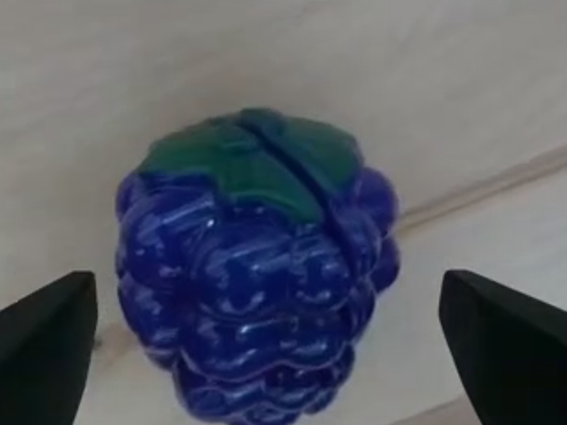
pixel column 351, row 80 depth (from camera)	4.9 inches.
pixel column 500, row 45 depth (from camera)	5.0 inches.
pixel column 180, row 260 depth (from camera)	3.2 inches.
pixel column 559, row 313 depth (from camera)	3.5 inches.
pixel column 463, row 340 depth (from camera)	4.1 inches.
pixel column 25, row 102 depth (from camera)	4.5 inches.
